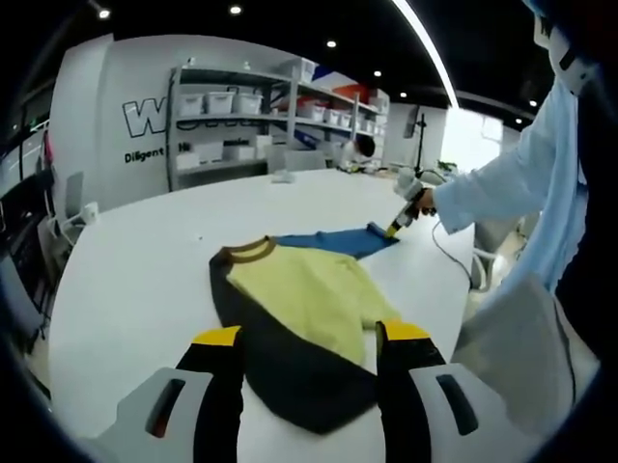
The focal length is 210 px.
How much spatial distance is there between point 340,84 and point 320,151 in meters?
3.162

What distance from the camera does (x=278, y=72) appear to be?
246.7 centimetres

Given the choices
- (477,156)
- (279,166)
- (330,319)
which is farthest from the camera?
(477,156)

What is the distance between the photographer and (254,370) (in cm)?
18.9

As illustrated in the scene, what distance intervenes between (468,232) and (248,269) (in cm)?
83.0

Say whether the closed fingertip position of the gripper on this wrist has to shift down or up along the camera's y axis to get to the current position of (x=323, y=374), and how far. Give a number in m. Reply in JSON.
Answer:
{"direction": "down", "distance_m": 0.110}

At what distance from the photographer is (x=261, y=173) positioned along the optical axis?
2916mm

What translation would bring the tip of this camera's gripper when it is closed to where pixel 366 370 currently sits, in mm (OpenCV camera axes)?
(66, 114, 69)

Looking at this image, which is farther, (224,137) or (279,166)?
(224,137)

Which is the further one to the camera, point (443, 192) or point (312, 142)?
point (312, 142)

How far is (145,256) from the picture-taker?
37.8 centimetres

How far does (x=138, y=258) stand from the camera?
0.366 meters

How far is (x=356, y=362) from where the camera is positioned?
0.201 meters

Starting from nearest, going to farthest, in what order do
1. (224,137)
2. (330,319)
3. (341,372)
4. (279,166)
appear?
(341,372), (330,319), (279,166), (224,137)

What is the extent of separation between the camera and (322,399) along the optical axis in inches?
6.34

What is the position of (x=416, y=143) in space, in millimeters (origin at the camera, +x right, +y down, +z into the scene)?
(2831, -2386, 4694)

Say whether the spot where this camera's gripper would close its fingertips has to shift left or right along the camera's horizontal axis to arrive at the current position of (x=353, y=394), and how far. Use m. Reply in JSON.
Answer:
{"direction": "right", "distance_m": 0.048}

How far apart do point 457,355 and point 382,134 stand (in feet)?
16.776

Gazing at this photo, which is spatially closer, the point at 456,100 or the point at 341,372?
the point at 341,372

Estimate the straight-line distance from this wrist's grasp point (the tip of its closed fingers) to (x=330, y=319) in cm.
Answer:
16.3

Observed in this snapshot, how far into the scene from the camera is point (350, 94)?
3.840 meters

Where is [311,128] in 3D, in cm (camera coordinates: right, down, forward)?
(-2.1, -192.1, 352.1)

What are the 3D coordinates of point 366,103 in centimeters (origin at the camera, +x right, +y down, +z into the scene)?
(133.4, -315.1, 424.6)

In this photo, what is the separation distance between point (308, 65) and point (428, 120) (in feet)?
13.077

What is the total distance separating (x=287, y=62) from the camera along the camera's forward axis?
2.299 meters

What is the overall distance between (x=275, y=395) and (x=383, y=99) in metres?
5.322

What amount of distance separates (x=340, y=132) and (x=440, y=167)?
215.0cm
